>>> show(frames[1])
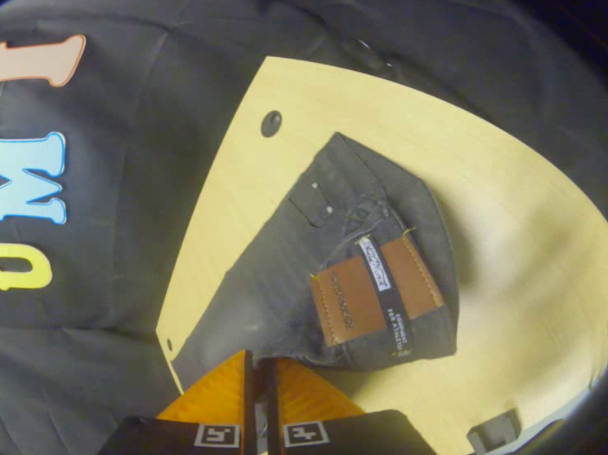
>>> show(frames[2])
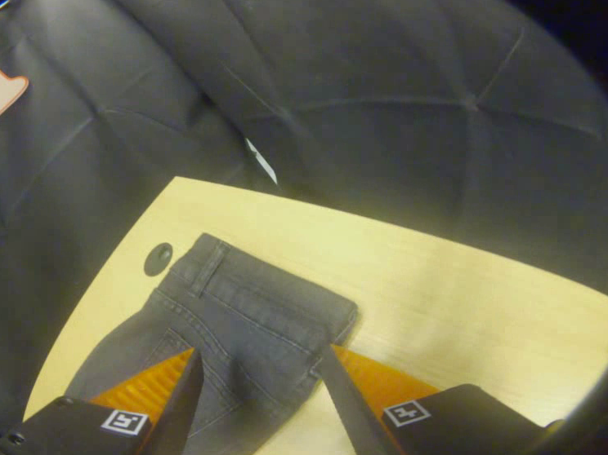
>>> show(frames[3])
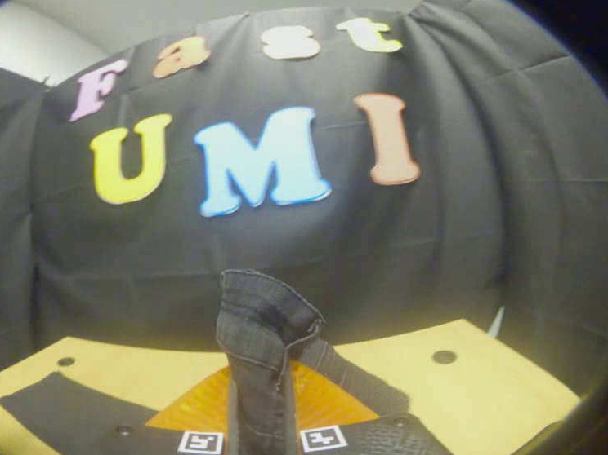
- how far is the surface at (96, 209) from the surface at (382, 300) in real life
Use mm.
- My estimate is 1026 millimetres.
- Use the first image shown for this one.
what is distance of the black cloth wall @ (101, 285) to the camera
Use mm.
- Depth: 851 millimetres.
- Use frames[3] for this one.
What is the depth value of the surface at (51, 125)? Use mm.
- About 806 millimetres.
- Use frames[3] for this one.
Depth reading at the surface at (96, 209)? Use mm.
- Close to 765 millimetres.
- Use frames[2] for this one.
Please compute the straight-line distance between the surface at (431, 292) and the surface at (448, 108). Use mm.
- I'd say 338 millimetres.
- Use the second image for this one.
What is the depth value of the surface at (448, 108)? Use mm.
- It's roughly 338 millimetres from the lens.
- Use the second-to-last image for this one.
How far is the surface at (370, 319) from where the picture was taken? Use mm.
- Looks like 178 millimetres.
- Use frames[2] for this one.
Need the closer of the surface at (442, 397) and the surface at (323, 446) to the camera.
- Closer: the surface at (442, 397)
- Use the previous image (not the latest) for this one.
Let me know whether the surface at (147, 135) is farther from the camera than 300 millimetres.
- Yes.
